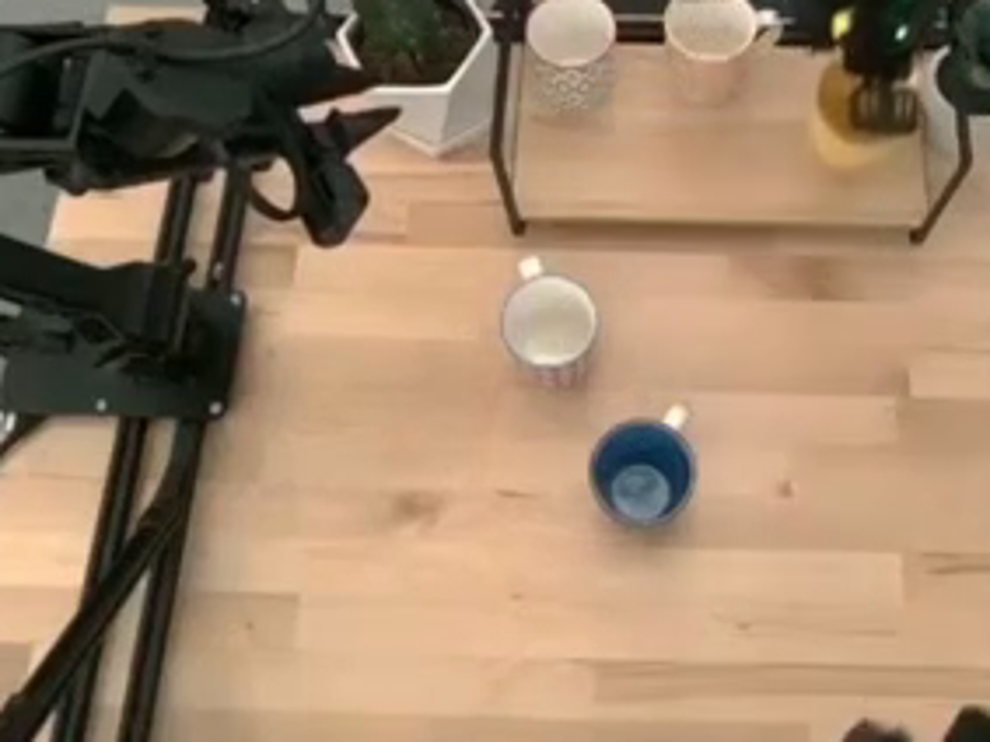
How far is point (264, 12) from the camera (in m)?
0.654
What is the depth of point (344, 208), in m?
0.675
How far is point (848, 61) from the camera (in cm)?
95.1
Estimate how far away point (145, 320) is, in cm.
90.6
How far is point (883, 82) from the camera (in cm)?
91.3
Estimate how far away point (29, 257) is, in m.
0.849
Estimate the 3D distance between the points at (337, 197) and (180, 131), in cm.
11.0
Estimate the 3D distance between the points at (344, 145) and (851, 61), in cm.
45.0
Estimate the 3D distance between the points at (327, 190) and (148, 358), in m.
0.352
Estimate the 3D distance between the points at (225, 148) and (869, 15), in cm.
49.1
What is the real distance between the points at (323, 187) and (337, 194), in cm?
1.0
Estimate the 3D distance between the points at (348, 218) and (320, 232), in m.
0.022
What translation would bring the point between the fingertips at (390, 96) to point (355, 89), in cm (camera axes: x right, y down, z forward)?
-2.3, -0.4, -0.6
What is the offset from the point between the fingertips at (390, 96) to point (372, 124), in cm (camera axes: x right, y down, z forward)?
-0.4, 2.2, -3.5
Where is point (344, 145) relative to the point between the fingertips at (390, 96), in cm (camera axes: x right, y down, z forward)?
-1.2, 3.9, -7.4
